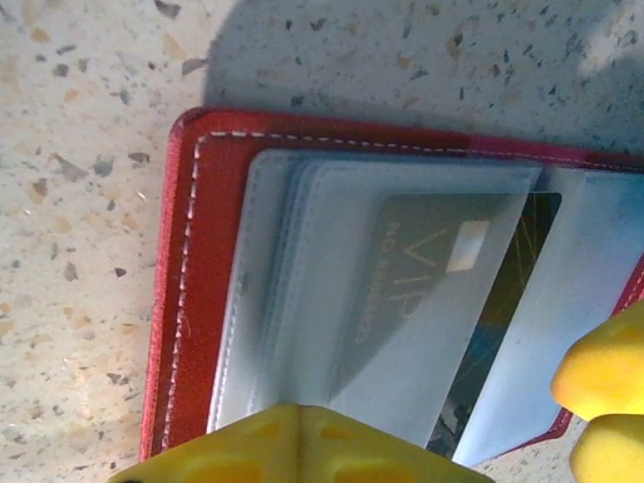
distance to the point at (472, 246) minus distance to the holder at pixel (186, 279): 0.03 m.
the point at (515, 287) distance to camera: 0.12 m.
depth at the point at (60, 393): 0.08 m.
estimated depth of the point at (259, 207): 0.07 m.
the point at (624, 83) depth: 0.12 m.
